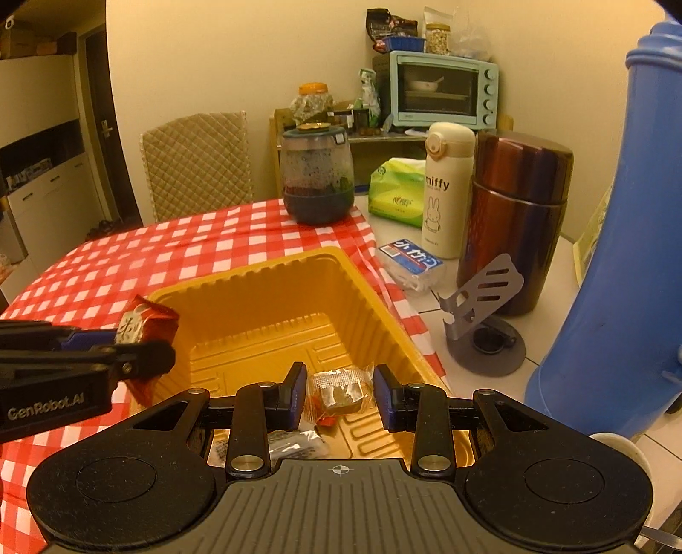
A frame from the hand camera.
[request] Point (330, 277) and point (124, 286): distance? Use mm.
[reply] Around 343 mm.
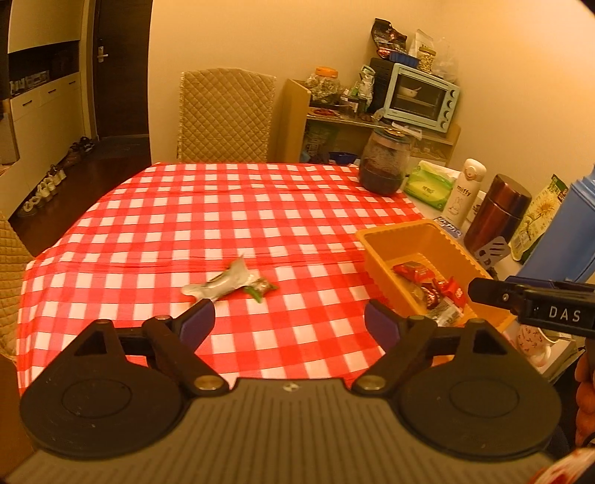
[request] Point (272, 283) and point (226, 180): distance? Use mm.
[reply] Around 330 mm.
